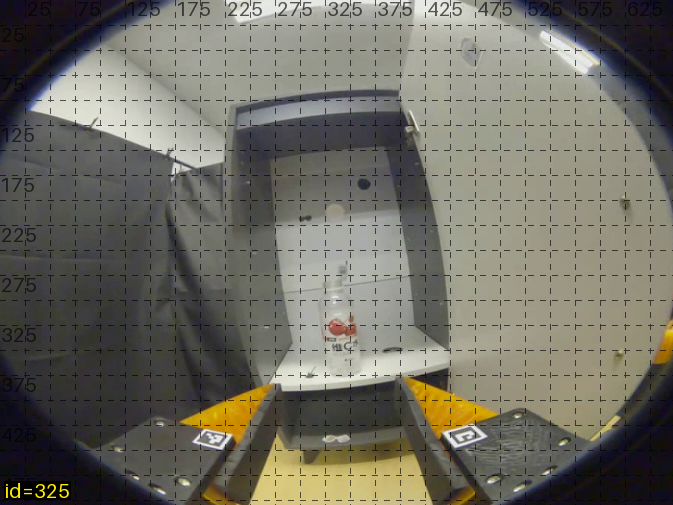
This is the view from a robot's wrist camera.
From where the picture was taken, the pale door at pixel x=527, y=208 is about 17.8 cm away.
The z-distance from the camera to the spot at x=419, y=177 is 46.5 cm.
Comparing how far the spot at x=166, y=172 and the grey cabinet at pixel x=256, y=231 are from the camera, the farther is the spot at x=166, y=172.
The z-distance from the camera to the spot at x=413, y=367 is 38.2 cm.
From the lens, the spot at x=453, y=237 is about 35.4 cm away.
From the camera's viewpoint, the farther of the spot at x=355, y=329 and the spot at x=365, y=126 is the spot at x=365, y=126.
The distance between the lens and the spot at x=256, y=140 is 50.3 cm.
